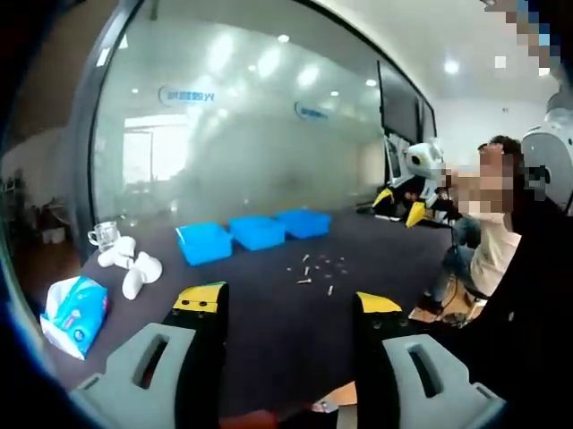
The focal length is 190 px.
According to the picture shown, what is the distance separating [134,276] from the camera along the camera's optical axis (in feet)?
0.81

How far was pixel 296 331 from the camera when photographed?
216mm

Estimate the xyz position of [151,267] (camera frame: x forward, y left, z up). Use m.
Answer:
(0.295, 0.283, -0.119)

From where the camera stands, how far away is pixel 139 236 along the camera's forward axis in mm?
537

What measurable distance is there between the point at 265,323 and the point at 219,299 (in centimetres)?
18.8

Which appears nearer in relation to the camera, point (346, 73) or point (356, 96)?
point (346, 73)

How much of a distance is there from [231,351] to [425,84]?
11.374ft

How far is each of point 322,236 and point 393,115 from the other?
0.72 metres

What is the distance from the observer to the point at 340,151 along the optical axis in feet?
3.68

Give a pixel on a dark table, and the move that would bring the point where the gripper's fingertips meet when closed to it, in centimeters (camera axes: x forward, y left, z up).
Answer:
[269, 304], offset (15.1, 3.3, -10.2)

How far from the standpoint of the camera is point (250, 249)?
0.49 m

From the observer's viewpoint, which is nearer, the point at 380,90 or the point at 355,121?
the point at 380,90

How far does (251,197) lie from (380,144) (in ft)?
4.00

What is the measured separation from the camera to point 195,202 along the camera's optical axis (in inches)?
26.95

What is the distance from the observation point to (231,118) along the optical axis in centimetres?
70.5

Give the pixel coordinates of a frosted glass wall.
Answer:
(242, 133)

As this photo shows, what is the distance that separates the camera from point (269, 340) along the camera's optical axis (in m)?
0.20

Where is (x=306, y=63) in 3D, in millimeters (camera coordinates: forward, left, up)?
(864, -90, 848)

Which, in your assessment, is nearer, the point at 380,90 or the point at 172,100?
the point at 172,100
